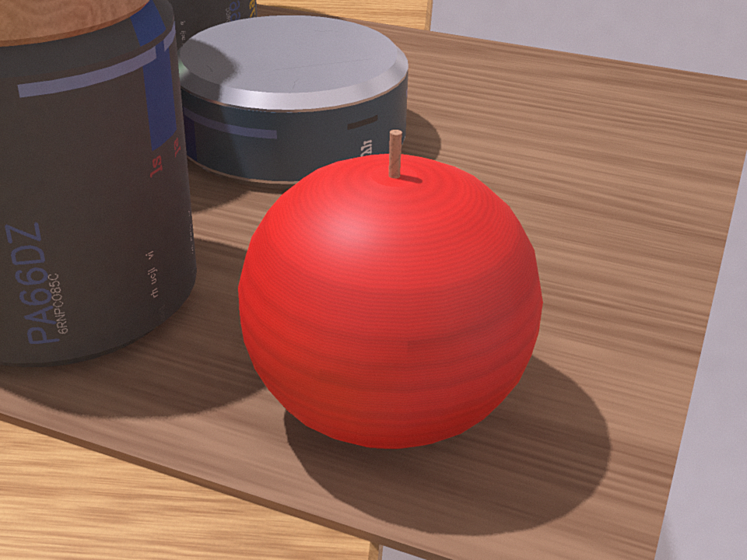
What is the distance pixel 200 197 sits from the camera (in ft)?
1.11

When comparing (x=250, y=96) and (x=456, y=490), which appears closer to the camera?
(x=456, y=490)

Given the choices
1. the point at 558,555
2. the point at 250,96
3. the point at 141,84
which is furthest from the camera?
the point at 250,96

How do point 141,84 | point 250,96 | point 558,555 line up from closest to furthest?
1. point 558,555
2. point 141,84
3. point 250,96

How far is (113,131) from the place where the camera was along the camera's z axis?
0.23 metres

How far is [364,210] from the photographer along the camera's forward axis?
20.6 centimetres

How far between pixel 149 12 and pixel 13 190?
5.3cm

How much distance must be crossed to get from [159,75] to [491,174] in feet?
0.49

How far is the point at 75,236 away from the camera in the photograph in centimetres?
23.7

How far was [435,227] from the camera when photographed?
0.20m

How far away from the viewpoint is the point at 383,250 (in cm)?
20.1

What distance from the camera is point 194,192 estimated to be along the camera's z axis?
34.2 centimetres

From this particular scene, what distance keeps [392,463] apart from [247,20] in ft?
0.70

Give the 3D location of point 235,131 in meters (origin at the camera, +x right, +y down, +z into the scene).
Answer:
(-0.046, -0.049, 0.332)

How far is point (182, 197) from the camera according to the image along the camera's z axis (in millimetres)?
265

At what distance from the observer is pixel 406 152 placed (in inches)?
14.62

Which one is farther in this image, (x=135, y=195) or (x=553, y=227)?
(x=553, y=227)

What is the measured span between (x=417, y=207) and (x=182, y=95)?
0.525ft

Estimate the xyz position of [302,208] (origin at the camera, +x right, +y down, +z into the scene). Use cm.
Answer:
(-1.5, -1.5, 21.3)

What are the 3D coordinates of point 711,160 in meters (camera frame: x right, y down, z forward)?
(0.124, -0.044, 0.370)

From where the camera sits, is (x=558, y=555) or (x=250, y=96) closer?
(x=558, y=555)

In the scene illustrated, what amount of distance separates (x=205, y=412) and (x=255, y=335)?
1.61 inches

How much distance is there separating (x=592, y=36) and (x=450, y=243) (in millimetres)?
2727
